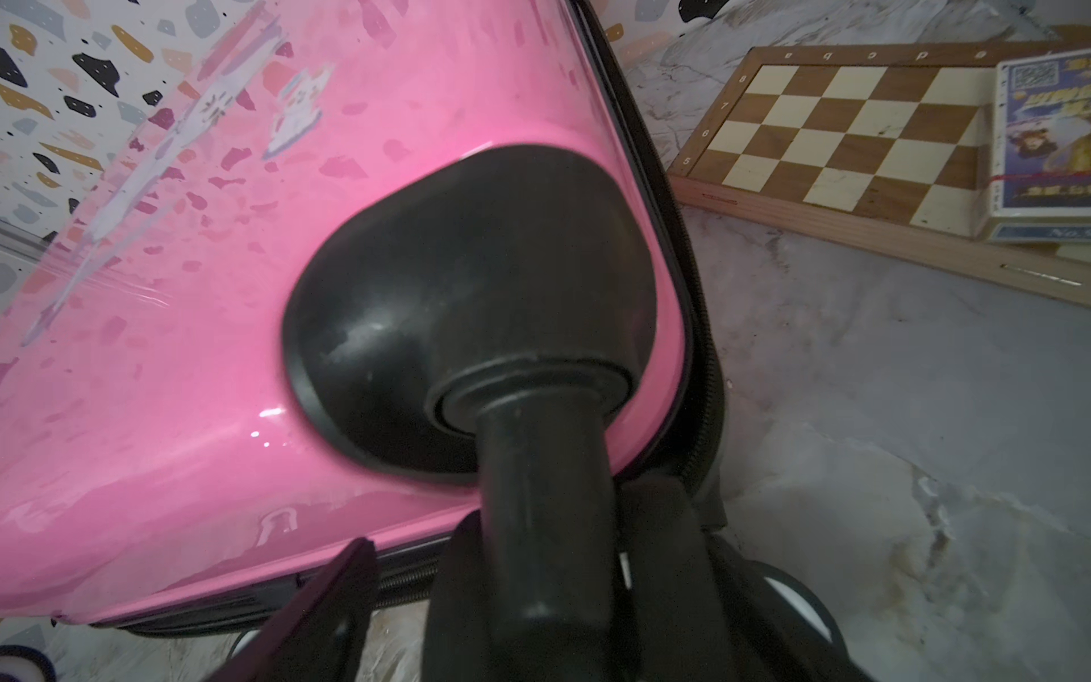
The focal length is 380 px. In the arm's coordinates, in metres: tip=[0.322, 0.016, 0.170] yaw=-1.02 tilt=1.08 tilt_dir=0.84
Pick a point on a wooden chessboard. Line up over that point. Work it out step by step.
Wooden chessboard: at (857, 136)
Going straight down, the gripper lands at: (541, 557)
Error right in the image ≈ 0.152 m
Error up in the image ≈ 0.209 m
Image right, in the arm's axes = (cos(yaw), sin(yaw)) = (cos(-1.02), sin(-1.02)) = (0.523, -0.852)
Image up, in the arm's axes = (-sin(yaw), cos(yaw)) = (0.852, 0.523)
Move = error right · image right + error up · image up = 0.152 · (0.523, -0.852) + 0.209 · (0.852, 0.523) = (0.258, -0.020) m
New position = tip + move = (0.322, 0.016) + (0.258, -0.020) = (0.580, -0.004) m
Distance to move = √(0.258² + (-0.020)²) = 0.259 m
Lined up before moving (within 0.02 m)? 0.259 ≥ 0.02, so no
